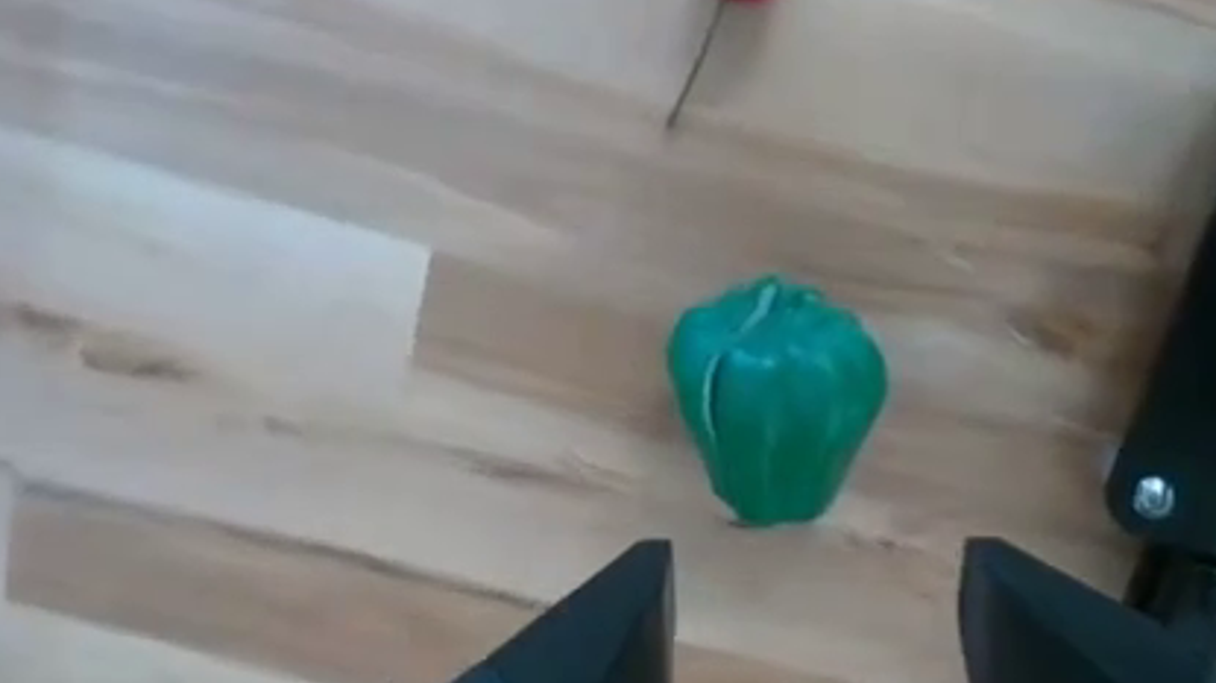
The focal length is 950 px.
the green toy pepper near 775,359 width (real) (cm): 4.6
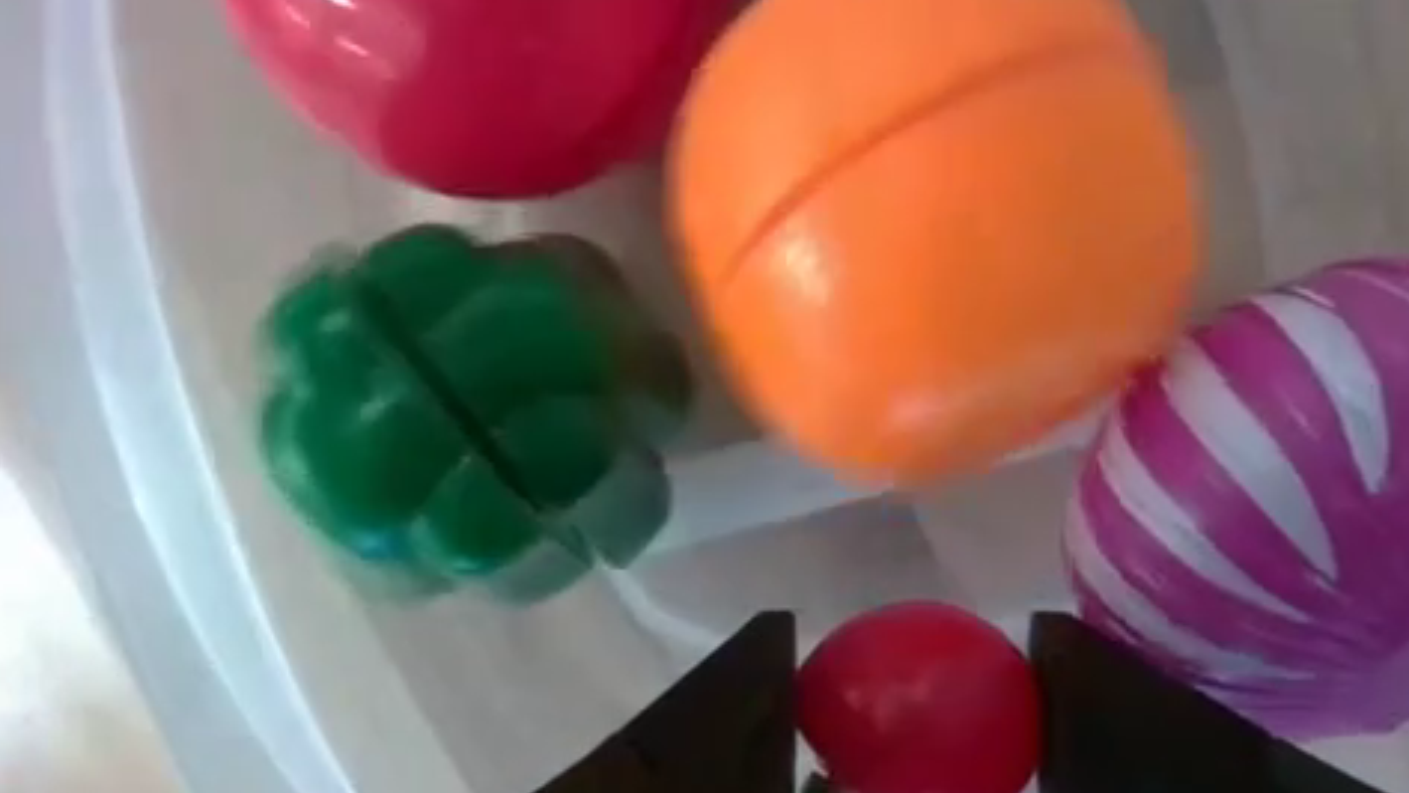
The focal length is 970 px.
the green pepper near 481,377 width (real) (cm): 4.4
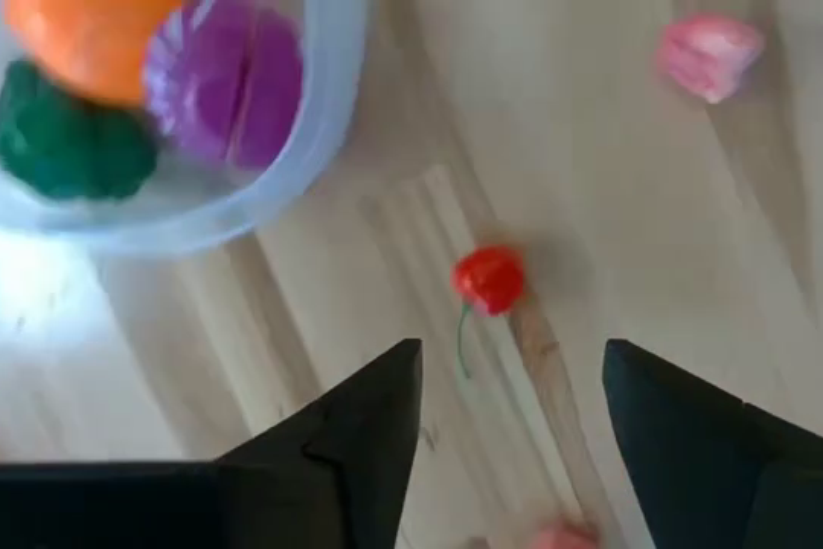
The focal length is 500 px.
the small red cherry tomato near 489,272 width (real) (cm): 2.5
